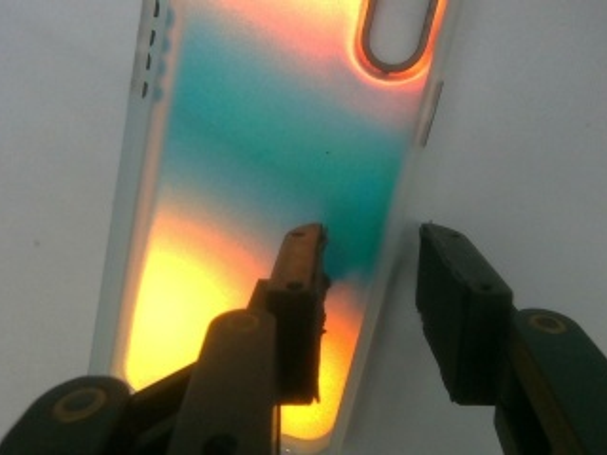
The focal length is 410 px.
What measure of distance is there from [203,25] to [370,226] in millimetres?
70

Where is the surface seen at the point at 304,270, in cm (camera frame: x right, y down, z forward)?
(0.0, 0.8, 7.6)

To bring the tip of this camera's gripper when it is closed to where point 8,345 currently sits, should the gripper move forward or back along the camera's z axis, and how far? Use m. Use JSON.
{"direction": "forward", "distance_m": 0.030}

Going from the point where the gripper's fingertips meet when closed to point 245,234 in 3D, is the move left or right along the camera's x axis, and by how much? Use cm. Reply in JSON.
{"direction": "left", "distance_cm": 3.4}

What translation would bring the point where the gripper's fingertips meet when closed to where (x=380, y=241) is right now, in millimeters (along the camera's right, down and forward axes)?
(4, -3, 1)

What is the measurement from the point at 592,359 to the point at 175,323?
0.356ft

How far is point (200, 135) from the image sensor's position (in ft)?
0.382

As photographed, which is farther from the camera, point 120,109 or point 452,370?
point 120,109

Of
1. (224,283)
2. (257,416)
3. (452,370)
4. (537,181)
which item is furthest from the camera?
(224,283)

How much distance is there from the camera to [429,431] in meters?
0.119

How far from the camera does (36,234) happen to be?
0.132 metres

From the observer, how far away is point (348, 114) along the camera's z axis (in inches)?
4.25

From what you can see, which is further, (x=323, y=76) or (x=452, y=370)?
(x=323, y=76)

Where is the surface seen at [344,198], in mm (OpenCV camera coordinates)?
(11, -8, 112)

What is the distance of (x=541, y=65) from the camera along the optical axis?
0.097m

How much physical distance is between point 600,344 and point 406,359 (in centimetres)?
5.2

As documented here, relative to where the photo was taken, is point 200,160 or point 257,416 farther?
point 200,160

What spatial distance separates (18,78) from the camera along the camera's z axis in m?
0.124

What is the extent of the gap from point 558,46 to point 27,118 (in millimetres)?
146

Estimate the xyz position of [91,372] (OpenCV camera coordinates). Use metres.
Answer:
(-0.067, 0.047, 0.137)

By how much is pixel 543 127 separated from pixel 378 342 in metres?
0.072

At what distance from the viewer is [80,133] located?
0.123 meters

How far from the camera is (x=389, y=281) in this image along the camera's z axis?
0.114 m

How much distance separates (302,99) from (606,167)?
0.080 meters

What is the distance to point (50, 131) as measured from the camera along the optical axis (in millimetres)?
125

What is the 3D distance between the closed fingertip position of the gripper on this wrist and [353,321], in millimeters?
21

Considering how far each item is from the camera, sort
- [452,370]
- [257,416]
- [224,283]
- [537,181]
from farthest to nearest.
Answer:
1. [224,283]
2. [537,181]
3. [452,370]
4. [257,416]
